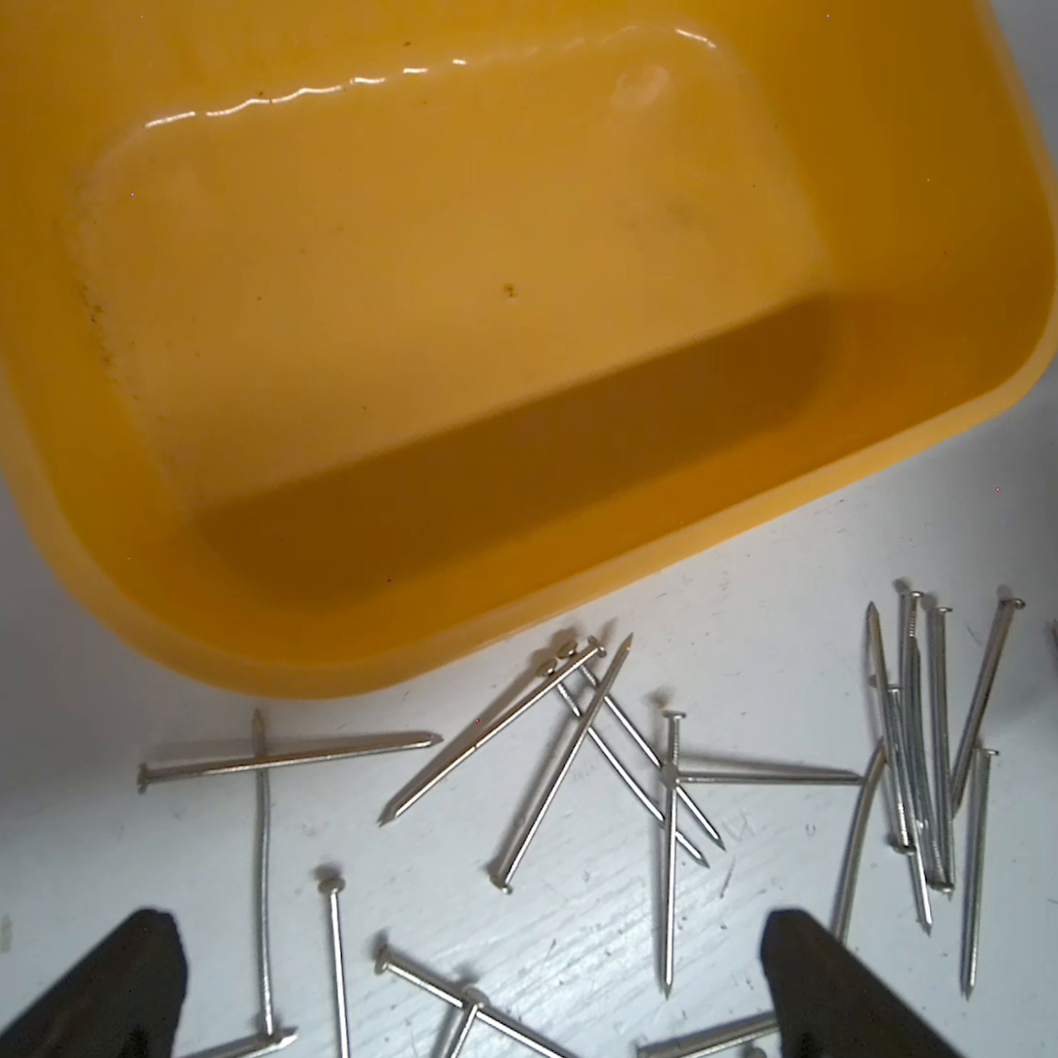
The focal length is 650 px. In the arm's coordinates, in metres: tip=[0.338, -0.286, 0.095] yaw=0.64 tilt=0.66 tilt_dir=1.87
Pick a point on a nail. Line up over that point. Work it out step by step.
Nail: at (556, 671)
Going straight down, the gripper lands at: (401, 819)
Gap right in the picture: about 0.042 m
Gap up in the picture: about 0.036 m
Picture right, in the arm's axes = (cos(yaw), sin(yaw)) = (cos(0.64), sin(0.64)) = (0.802, 0.597)
Picture up, in the arm's axes = (-sin(yaw), cos(yaw)) = (-0.597, 0.802)
Move = gap right * picture right + gap up * picture up = 0.042 * (0.802, 0.597) + 0.036 * (-0.597, 0.802) = (0.012, 0.054) m
Target = tip + move = (0.338, -0.286) + (0.012, 0.054) = (0.350, -0.232) m
Distance to move = sqrt(0.012^2 + 0.054^2) = 0.055 m
Already lined up (within 0.02 m)? 0.055 >= 0.02, so no
